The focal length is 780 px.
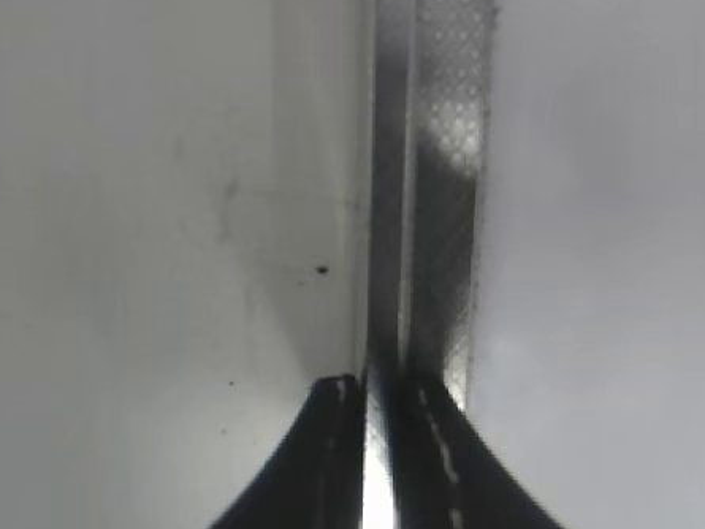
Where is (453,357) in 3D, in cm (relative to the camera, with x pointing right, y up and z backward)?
(1.5, -1.4, -11.7)

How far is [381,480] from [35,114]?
2.84 inches

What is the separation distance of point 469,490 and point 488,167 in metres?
0.05

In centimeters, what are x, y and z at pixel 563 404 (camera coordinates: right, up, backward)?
(3.3, -2.2, -12.5)

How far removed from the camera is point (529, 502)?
3.28 inches

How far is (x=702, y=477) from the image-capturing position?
0.13 meters

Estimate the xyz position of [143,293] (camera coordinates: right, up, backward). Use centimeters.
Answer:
(-3.1, -0.4, -11.5)

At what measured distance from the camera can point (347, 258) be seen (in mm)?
112

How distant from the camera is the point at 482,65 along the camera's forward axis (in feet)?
0.34

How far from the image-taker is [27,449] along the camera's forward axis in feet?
0.40

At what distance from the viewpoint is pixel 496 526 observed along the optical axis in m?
0.08

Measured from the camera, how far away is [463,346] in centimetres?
11.7

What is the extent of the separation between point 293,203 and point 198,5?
0.096ft

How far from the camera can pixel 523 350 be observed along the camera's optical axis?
0.12m

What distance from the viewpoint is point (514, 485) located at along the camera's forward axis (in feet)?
0.28

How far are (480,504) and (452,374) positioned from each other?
0.04 m

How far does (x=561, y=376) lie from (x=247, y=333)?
4.9 centimetres

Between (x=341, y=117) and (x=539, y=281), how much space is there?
0.128ft
